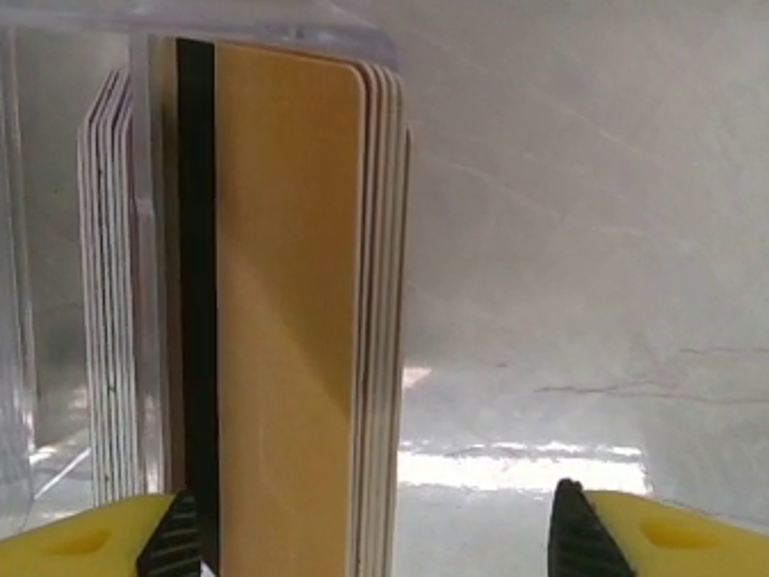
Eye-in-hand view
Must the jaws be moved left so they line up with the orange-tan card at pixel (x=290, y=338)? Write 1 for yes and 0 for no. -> 1
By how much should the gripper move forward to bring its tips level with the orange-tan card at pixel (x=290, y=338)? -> Around 1.5 in
